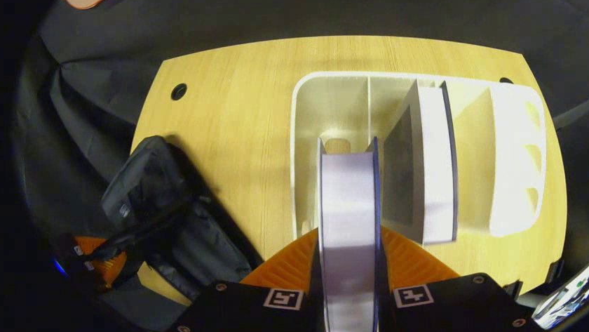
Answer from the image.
- the book at pixel 348,230 depth estimate (cm): 12
- distance from camera to the surface at 308,96 (cm): 26
- camera-to-surface at 172,231 distance (cm): 38
- less depth (the surface at 334,210 vs the surface at 224,15): surface at 334,210
- the surface at 213,155 distance to camera (cm): 45
- nearer of the surface at 425,206 and the surface at 346,275: surface at 346,275
